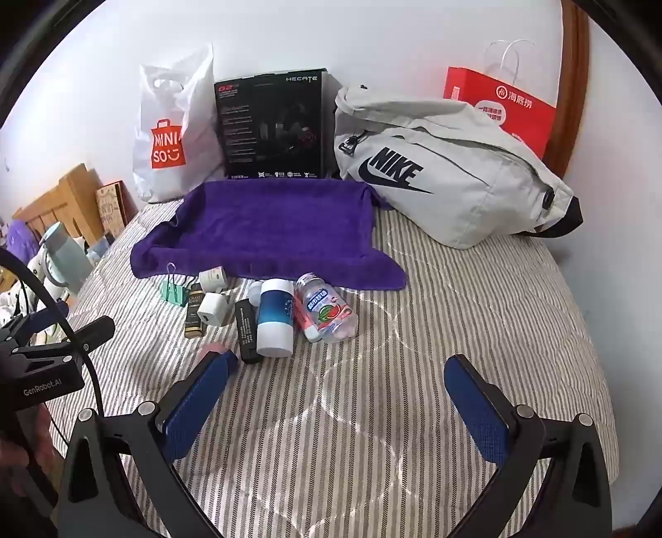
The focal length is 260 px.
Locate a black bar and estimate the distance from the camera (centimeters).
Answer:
[248,331], 25.3 centimeters

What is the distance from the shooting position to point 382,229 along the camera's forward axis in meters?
0.39

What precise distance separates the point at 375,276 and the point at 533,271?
29.1 centimetres

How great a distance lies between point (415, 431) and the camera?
0.637ft

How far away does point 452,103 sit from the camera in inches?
11.39

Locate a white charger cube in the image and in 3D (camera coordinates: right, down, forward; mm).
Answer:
(212, 311), at (-135, 32, 253)

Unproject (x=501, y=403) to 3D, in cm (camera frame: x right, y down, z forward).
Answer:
(5.6, 4.1, 6.6)

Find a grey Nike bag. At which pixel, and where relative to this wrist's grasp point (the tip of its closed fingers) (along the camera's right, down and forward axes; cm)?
[447, 178], offset (15.0, -17.7, 17.4)

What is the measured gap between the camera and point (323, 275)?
30.0 cm

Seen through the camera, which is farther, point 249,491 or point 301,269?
point 301,269

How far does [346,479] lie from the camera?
166 mm

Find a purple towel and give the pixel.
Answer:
[269,228]

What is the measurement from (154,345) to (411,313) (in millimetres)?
312

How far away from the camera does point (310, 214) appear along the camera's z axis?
1.334 feet

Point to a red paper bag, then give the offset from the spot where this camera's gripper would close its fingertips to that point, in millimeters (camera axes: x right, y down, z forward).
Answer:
(500, 104), offset (302, -363, 179)

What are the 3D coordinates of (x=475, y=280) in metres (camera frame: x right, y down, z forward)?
(0.195, -0.001, 0.320)

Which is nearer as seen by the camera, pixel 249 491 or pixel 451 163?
pixel 249 491

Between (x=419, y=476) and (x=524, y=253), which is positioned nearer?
(x=419, y=476)

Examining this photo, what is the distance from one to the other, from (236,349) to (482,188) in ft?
1.16

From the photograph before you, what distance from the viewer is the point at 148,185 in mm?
422

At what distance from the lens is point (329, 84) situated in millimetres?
392

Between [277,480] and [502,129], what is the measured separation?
24.20 inches

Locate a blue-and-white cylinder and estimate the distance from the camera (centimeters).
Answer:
[275, 317], 23.6 centimeters
